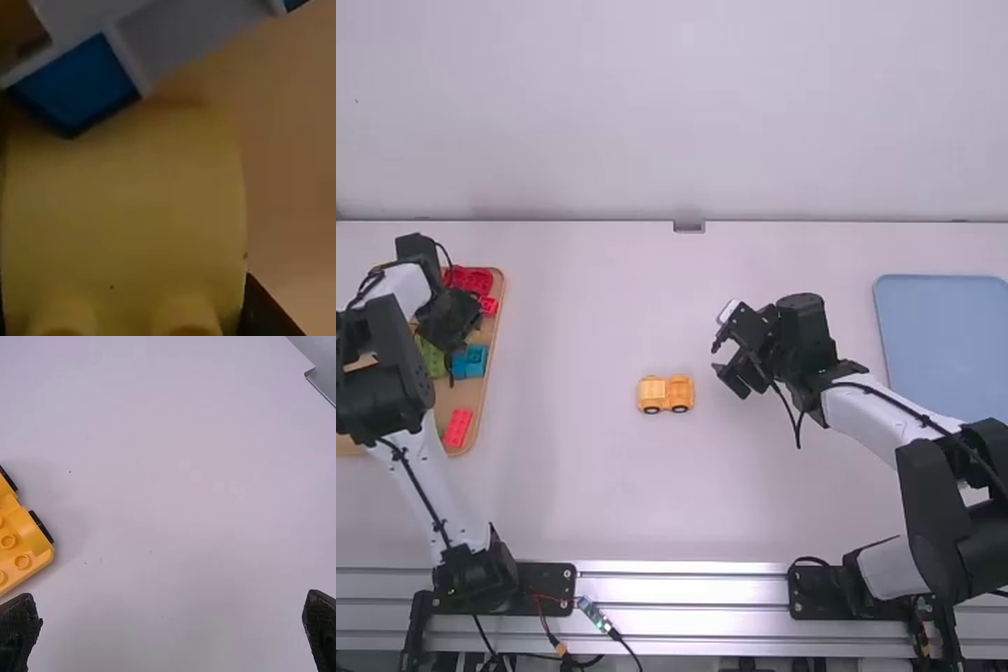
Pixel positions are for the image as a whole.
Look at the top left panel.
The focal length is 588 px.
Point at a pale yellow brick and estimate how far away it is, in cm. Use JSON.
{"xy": [123, 214], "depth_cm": 7.3}
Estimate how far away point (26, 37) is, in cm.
8.0
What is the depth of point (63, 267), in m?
0.07
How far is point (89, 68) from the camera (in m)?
0.07
